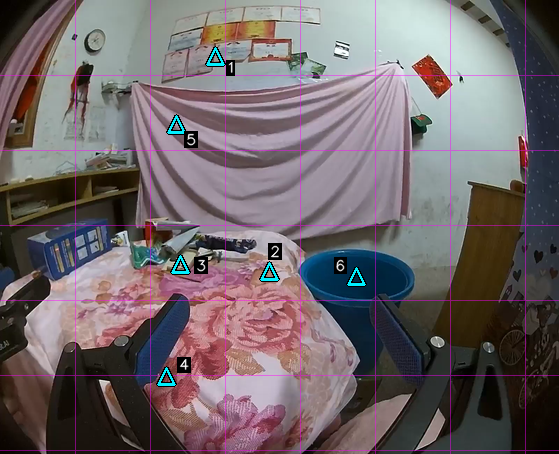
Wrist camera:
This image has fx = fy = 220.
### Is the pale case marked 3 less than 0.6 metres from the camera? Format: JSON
{"estimate": true}

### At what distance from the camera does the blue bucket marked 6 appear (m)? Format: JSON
{"estimate_m": 0.556}

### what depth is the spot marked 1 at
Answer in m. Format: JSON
{"estimate_m": 1.051}

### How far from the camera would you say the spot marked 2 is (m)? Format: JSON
{"estimate_m": 0.340}

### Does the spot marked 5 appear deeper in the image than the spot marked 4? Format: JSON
{"estimate": true}

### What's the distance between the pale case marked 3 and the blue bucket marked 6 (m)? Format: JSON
{"estimate_m": 0.446}

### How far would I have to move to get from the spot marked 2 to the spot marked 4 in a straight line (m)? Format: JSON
{"estimate_m": 0.235}

